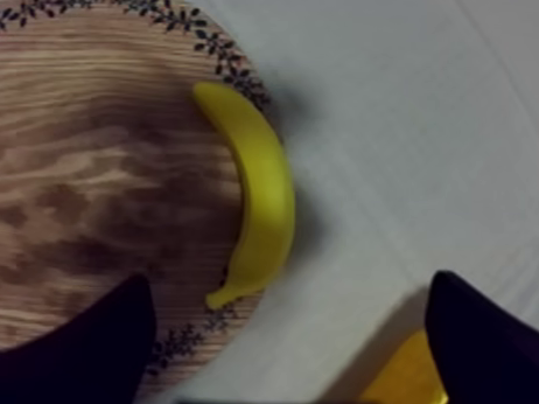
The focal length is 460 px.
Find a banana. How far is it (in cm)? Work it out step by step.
Position in the image: (259, 256)
Opposite edges: (240, 94), (252, 294)
Span in pixels = sqrt((252 - 240)**2 + (294 - 94)**2) = 200 px
Real span ~ 12.9 cm
Depth = focal length * real span / span in pixels = 460 * 12.9 / 200 = 29.7 cm
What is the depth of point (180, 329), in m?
0.29
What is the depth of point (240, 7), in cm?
32.5
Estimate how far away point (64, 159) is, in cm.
27.7
